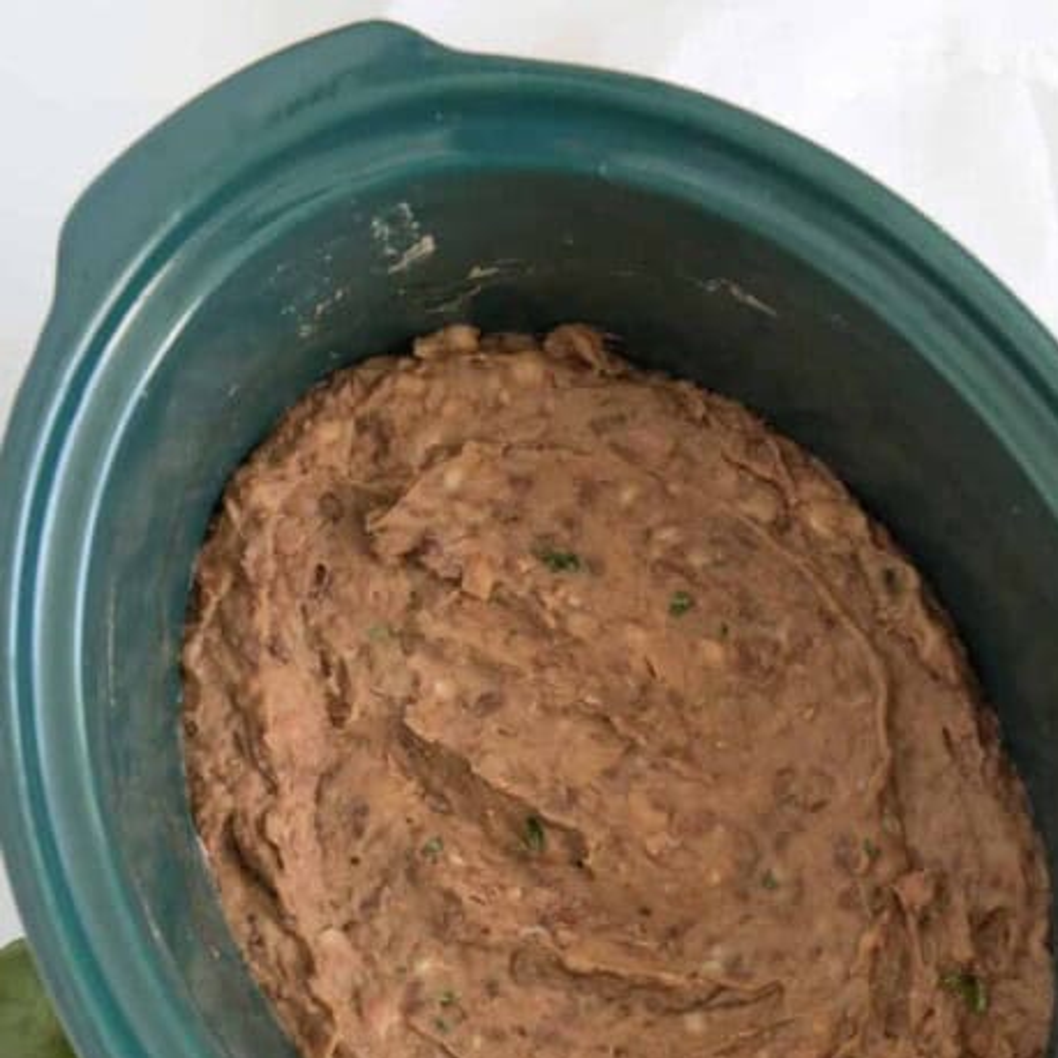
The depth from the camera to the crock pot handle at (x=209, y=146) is 711 mm.
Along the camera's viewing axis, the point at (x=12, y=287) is 844 mm out.
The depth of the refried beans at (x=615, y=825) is 793 mm.
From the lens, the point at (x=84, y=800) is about 702 mm away.
